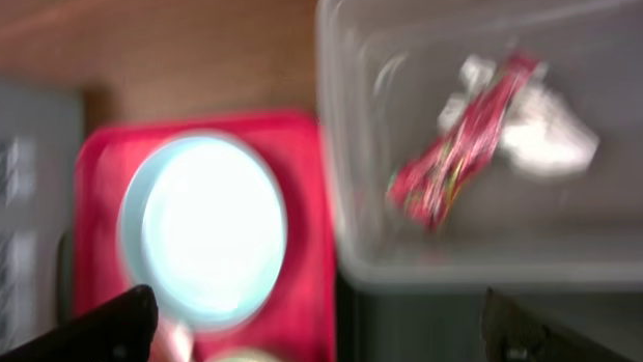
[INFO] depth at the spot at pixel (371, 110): 11 inches
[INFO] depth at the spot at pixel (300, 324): 12 inches
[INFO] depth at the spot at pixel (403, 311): 11 inches
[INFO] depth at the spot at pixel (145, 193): 14 inches
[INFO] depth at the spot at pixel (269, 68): 13 inches
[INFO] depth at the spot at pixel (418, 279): 7 inches
